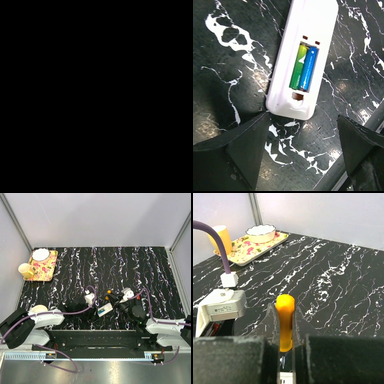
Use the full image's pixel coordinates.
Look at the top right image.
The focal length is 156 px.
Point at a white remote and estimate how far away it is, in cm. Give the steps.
Position in the image: (306, 43)
Edge pixels: (278, 51), (326, 62)
Apparent size = √((326 − 278)² + (62 − 51)²) = 49 px
Real size ≈ 4.9 cm
Depth = focal length × real size / apparent size = 156 × 4.9 / 49 = 15.6 cm
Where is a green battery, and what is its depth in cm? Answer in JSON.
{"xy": [298, 65], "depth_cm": 14.9}
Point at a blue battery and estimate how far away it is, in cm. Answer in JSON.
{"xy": [308, 68], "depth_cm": 15.2}
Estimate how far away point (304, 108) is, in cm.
15.7
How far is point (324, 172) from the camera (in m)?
0.187
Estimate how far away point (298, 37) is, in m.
0.144
